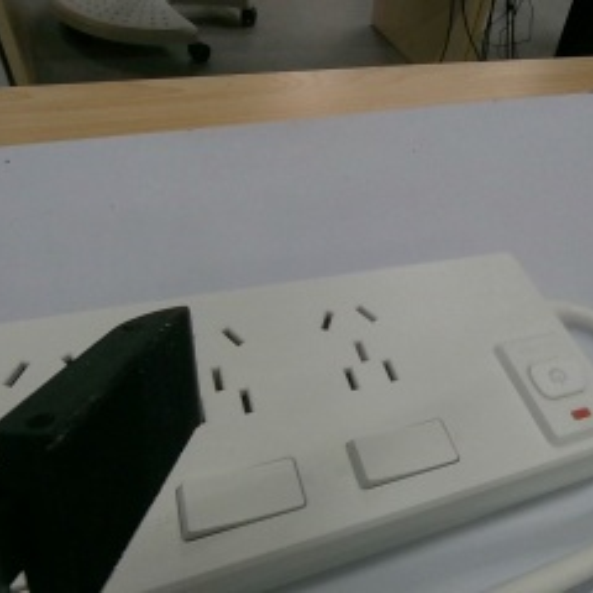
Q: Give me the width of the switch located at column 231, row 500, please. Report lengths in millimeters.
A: About 13 millimeters.
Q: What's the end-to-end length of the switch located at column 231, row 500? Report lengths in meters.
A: I'd say 0.028 meters.
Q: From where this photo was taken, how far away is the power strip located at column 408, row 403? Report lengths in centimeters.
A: I'd say 15.8 centimeters.
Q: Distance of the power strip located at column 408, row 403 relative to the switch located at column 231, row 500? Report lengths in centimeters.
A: They're about 5.6 centimeters apart.
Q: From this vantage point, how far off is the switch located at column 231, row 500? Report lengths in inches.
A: Roughly 5.1 inches.
